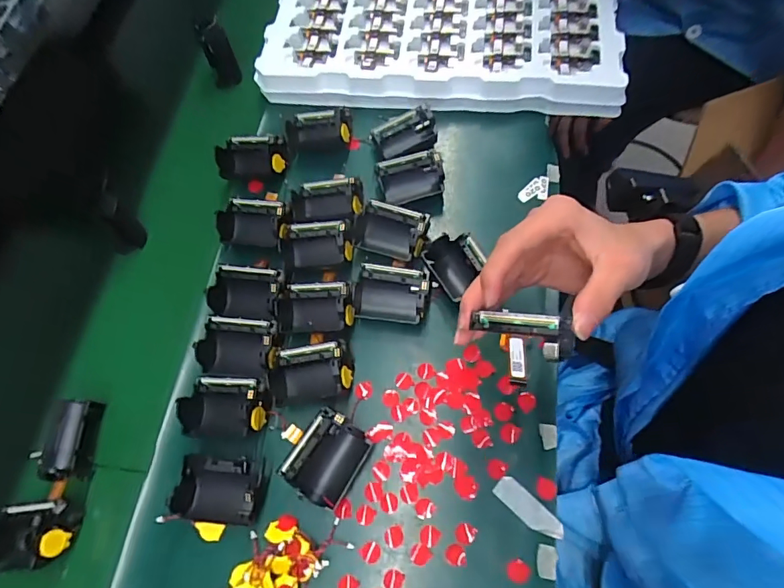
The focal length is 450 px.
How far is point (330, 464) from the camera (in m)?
0.37
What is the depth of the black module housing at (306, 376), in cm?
41.6
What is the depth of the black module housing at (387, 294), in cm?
44.8
